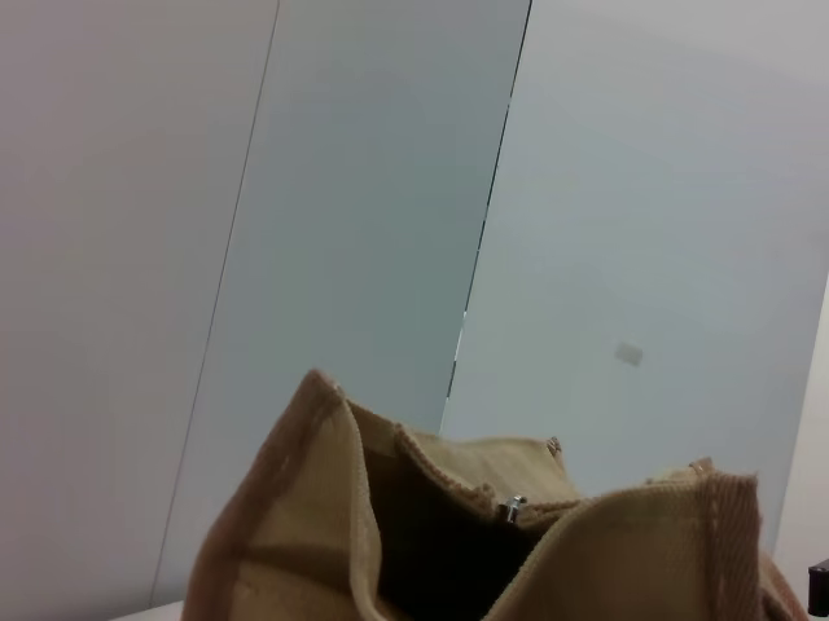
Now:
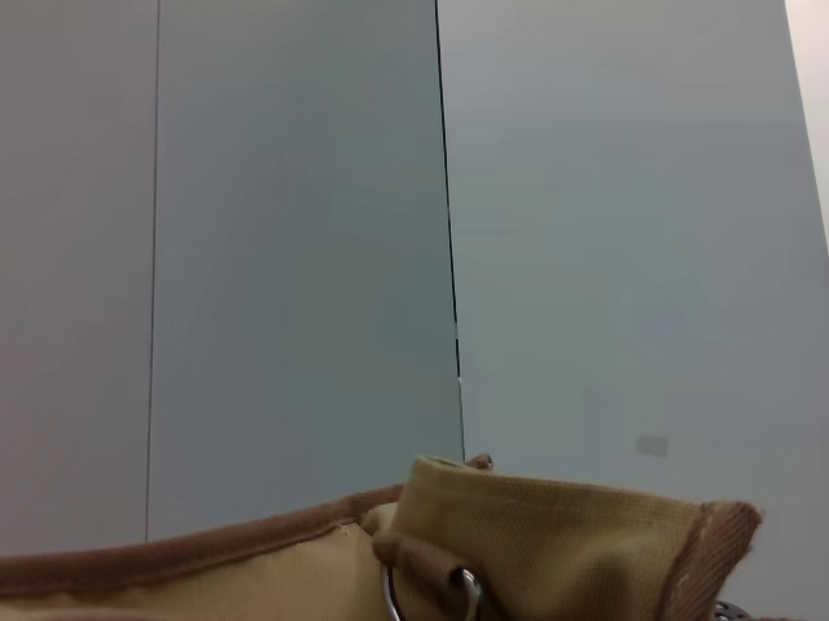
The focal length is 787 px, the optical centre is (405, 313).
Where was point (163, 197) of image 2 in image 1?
[283, 25]
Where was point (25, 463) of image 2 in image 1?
[132, 242]
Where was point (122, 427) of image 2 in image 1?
[209, 229]
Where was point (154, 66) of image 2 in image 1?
out of view
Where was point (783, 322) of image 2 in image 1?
[776, 280]
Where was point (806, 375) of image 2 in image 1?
[779, 331]
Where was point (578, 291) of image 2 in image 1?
[608, 204]
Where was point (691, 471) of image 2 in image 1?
[654, 384]
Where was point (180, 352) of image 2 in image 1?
[266, 174]
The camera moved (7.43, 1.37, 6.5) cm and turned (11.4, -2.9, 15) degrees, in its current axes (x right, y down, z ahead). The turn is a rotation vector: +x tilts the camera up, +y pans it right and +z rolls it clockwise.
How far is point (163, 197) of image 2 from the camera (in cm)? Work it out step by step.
Same point in image 1: (283, 25)
Lens distortion: small
Without the rotation = (283, 25) rotated by (-11.4, 2.9, -15) degrees = (281, 226)
Parallax in x = 281 - 163 = 118 px
Pixels from centre = 281 - 405 = -124 px
Depth = (focal length * move right - pixels from centre * move ahead) / parallax = (787 * 7.43 - (-124) * 6.5) / 118 = (5847.41 - (-806)) / 118 = 6653.41 / 118 = 56.4 cm
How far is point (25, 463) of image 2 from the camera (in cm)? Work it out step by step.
Same point in image 1: (132, 242)
Lens distortion: small
Without the rotation = (132, 242) rotated by (-11.4, 2.9, -15) degrees = (184, 465)
Parallax in x = 184 - 25 = 159 px
Pixels from centre = 184 - 405 = -221 px
Depth = (focal length * move right - pixels from centre * move ahead) / parallax = (787 * 7.43 - (-221) * 6.5) / 159 = (5847.41 - (-1436.5)) / 159 = 7283.91 / 159 = 45.8 cm
